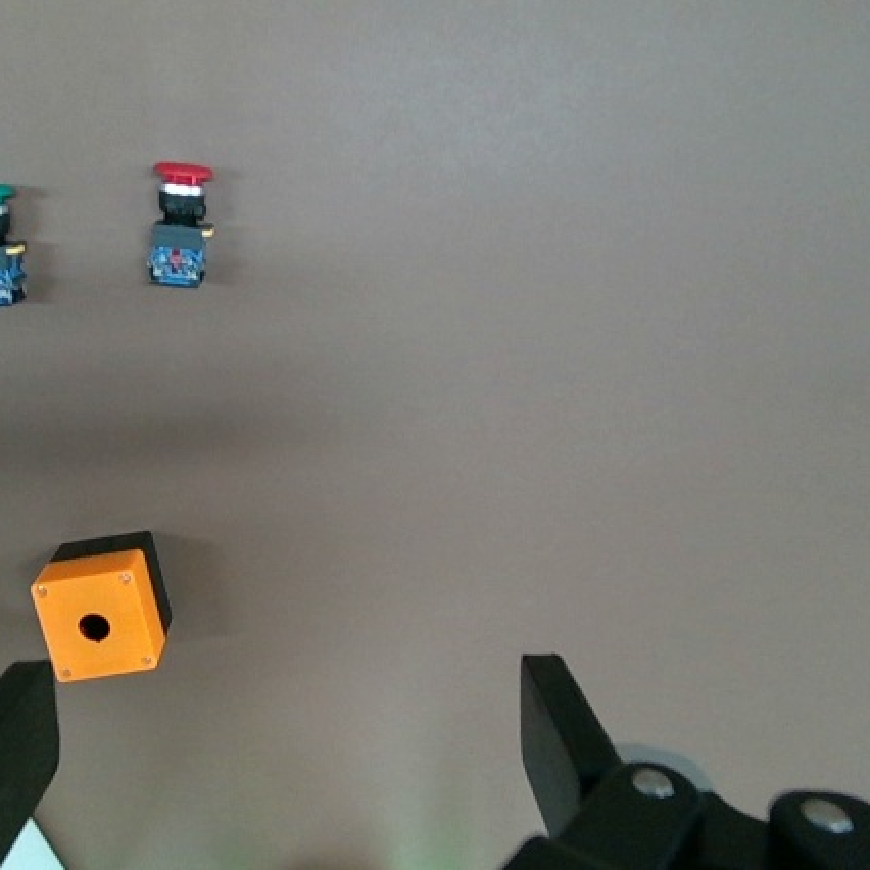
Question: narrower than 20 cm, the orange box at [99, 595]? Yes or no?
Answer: Yes.

